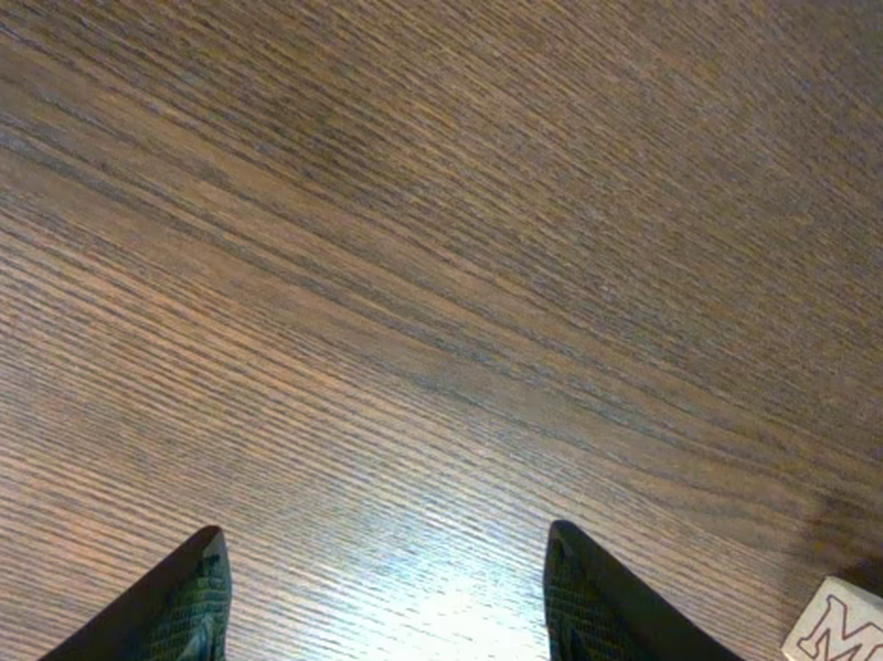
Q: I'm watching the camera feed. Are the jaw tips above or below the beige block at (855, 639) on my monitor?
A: The jaw tips appear above the beige block at (855, 639) in the picture.
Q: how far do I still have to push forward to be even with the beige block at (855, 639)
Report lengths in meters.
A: Close to 0.051 meters.
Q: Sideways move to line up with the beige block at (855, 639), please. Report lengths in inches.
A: 5.4 inches right, approximately.
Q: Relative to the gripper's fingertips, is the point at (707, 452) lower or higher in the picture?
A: In the picture, the point at (707, 452) appears higher than the gripper's fingertips.
